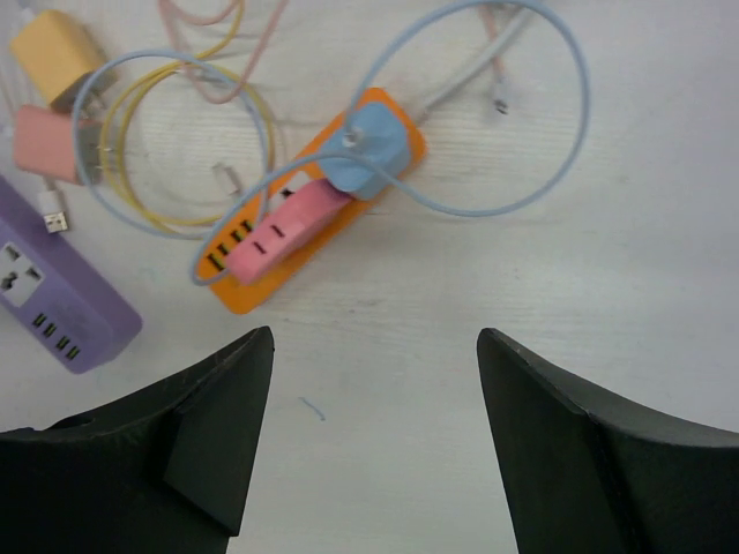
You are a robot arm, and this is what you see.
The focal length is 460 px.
Laterally, the yellow adapter lies away from the gripper tips by 193 mm to the left.
Measured left/right from the fingertips, the pink plug at column 308, row 208 sits 32 mm to the left.
The distance from the fingertips to the orange power strip is 158 mm.
In the gripper's forward direction, the gap from the tips to the pink plug at column 308, row 208 measures 84 mm.
For the fingertips to be even with the light blue plug at column 381, row 132, the arm must advance 112 mm.
The remaining forward travel before the fingers are even with the yellow adapter is 199 mm.
